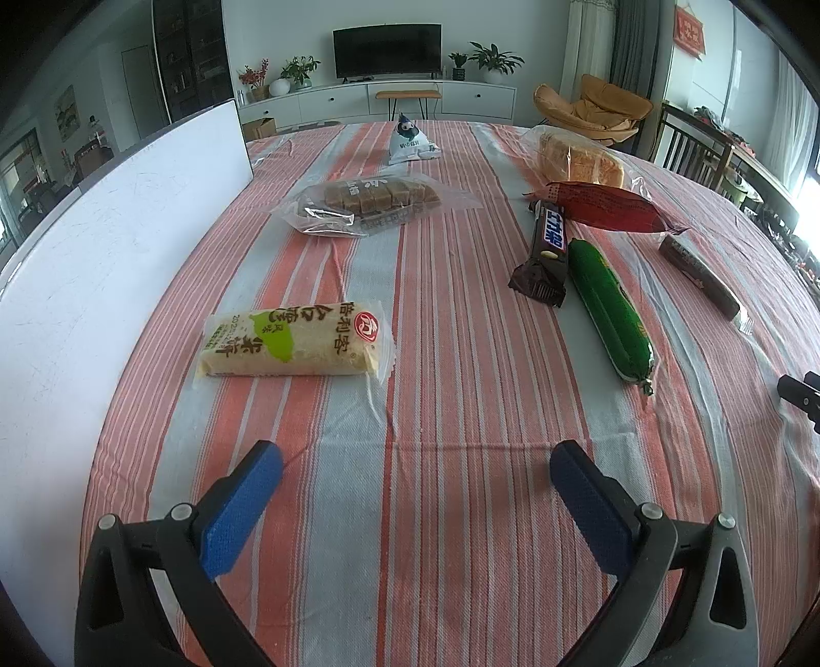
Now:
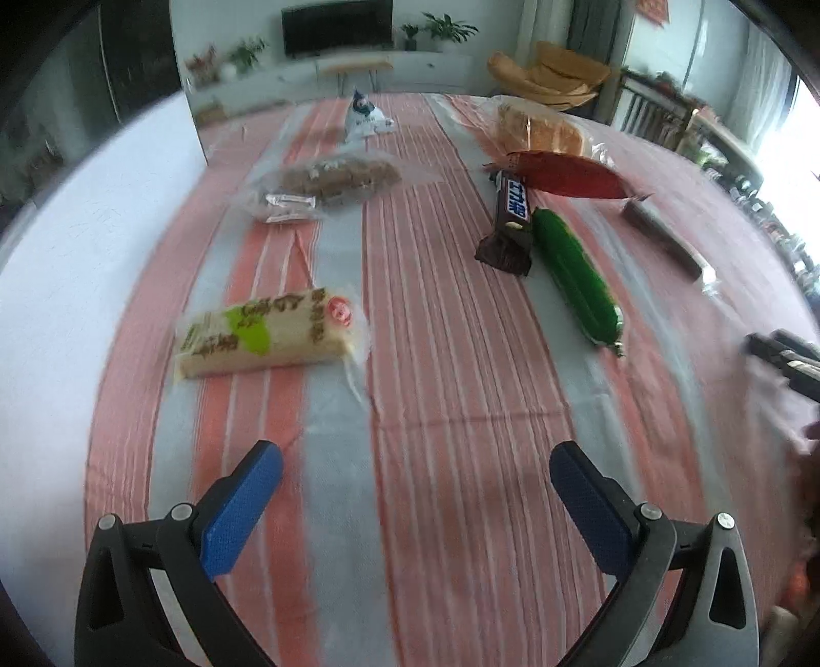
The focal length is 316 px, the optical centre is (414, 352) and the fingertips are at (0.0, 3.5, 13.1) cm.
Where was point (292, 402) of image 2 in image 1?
[308, 411]
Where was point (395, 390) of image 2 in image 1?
[414, 411]
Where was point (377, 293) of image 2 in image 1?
[406, 313]
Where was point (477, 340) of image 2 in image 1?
[503, 368]
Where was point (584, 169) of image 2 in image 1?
[622, 202]
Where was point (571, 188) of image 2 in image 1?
[608, 221]
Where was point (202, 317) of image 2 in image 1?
[230, 318]
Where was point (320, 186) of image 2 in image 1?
[359, 203]
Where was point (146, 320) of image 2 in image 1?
[176, 316]
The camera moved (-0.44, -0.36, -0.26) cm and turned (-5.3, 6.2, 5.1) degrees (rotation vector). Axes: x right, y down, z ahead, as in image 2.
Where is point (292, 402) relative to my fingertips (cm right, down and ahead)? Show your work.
Match in image 1: (308, 411)
Lens distortion: too large to triangulate
Depth by eye ≈ 13.2 cm
Right of the camera ≈ -5.4 cm
Down from the camera ≈ 2.2 cm
Offset = (right, down, depth) − fingertips = (-5.4, 2.2, 13.2) − (0.0, 3.5, 13.1) = (-5.4, -1.3, 0.1) cm
If I closed now, would that point be between the fingertips? no
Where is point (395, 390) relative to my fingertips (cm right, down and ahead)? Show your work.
Match in image 1: (414, 411)
Lens distortion: small
With the camera's turn undone = (414, 411) rotated by (5.3, -6.2, -5.1) degrees = (384, 383)
Parallax in x = 384 − 395 = -11 px
Pixels from centre = 384 − 414 = -30 px
Depth = (focal length × move right − pixels from centre × move ahead) / parallax = (316 × (-0.44) − (-30) × (-0.26)) / (-11) = (-139.04 − 7.8) / (-11) = -146.84 / (-11) = 13.3 cm
Right of the camera = (x − centre x) × depth / focal length = (395 − 414) × 13.3 / 316 = -0.8 cm
Down from the camera = (y − centre y) × depth / focal length = (390 − 352) × 13.3 / 316 = 1.6 cm
Offset = (right, down, depth) − fingertips = (-0.8, 1.6, 13.3) − (0.0, 3.5, 13.1) = (-0.8, -1.9, 0.2) cm
If I closed now, would that point be between the fingertips? maybe
